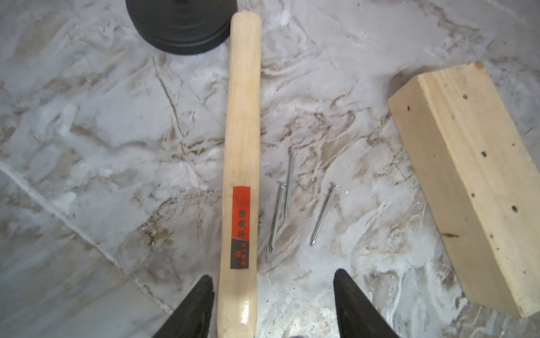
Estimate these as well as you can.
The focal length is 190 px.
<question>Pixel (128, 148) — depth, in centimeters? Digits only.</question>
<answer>17.4</answer>
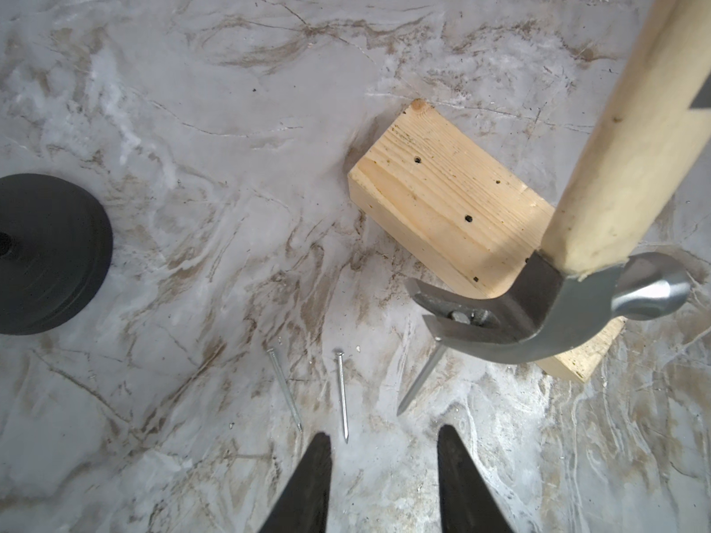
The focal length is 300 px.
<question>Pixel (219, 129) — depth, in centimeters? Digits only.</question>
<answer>26.1</answer>
